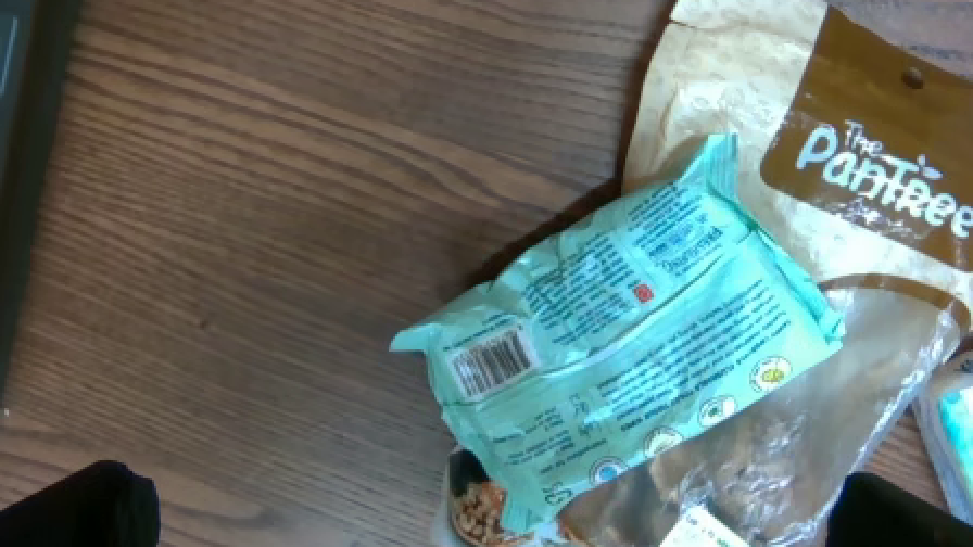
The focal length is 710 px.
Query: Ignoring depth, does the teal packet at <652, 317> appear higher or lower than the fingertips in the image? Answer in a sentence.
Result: The teal packet at <652, 317> is higher in the image.
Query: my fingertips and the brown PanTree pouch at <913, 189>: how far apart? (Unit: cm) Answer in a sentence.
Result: Measured from the fingertips, the brown PanTree pouch at <913, 189> is 17.7 centimetres away.
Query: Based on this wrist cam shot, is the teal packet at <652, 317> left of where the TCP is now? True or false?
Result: false
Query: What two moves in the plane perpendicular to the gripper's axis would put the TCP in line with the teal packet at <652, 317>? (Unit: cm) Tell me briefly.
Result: It's 5.2 centimetres to the right and 3.9 centimetres down.
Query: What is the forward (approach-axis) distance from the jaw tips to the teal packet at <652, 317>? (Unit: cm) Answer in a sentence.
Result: Ignoring sideways offset, the teal packet at <652, 317> is ahead of the fingertips along the tool axis by 11.4 centimetres.
